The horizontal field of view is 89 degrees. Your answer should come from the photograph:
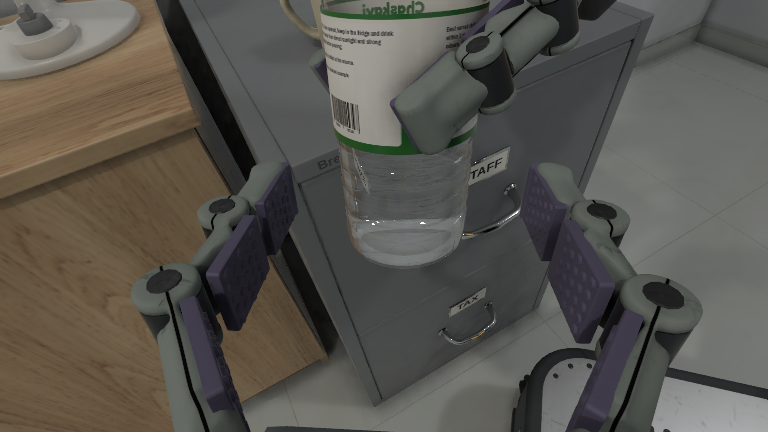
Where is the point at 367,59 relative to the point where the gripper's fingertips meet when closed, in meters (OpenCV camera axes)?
(-0.014, -0.048, -0.006)

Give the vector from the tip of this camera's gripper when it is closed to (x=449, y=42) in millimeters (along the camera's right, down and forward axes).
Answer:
(14, -53, -8)

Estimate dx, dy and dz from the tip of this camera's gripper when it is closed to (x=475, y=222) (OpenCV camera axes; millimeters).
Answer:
(122, 15, 414)

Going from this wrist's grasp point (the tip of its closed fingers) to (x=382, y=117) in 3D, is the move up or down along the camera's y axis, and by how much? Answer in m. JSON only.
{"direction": "up", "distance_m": 0.031}

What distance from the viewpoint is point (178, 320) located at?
0.084m

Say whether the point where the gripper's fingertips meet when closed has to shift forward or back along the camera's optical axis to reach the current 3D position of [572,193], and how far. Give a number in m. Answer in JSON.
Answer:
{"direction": "back", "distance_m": 0.020}

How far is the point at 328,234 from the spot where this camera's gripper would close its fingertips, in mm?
289

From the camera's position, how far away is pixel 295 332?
0.761m

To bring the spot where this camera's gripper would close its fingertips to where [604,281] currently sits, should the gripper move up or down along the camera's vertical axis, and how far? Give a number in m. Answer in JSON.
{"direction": "down", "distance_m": 0.020}

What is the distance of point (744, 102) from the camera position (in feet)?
4.586

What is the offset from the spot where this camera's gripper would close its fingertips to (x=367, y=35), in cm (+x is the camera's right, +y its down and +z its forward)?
(-1.4, -5.5, -1.1)

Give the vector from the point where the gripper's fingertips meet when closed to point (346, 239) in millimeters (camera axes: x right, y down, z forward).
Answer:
(-51, 32, 300)

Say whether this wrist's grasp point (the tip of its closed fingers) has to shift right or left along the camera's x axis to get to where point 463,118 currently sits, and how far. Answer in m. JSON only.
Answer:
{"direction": "right", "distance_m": 0.019}

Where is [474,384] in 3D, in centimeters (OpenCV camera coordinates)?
(20.4, 38.0, 87.6)

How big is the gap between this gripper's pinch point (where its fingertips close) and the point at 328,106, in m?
0.284

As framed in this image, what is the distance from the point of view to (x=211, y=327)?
0.302 feet

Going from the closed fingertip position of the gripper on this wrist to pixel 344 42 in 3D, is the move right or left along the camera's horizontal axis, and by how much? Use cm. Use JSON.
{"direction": "left", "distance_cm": 2.2}

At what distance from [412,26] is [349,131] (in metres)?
0.047

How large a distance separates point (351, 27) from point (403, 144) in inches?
1.75

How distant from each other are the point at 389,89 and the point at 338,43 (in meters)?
0.024
